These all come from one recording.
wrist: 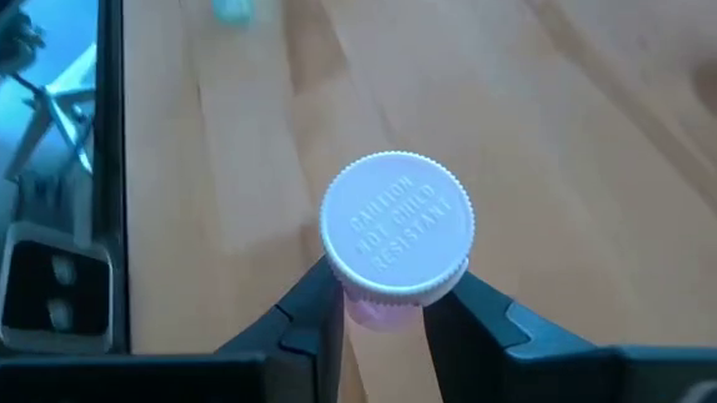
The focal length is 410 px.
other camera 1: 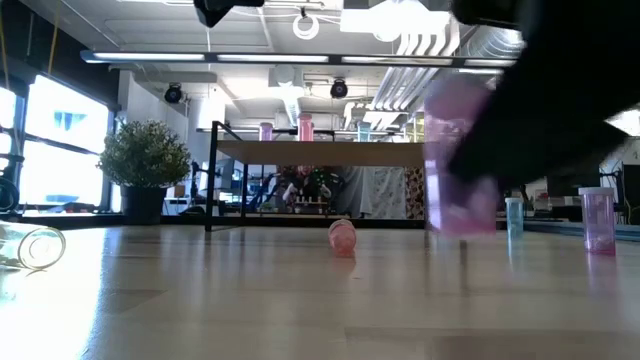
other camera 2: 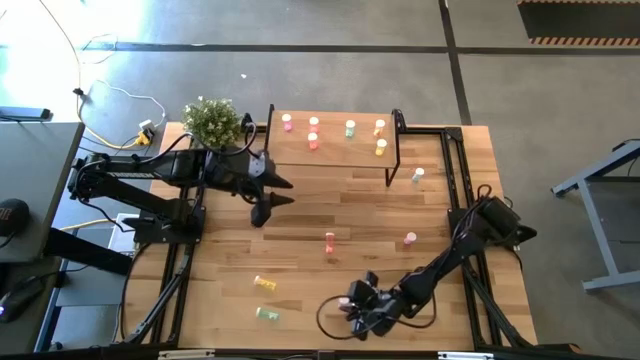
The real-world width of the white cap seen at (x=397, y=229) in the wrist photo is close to 25 millimeters.
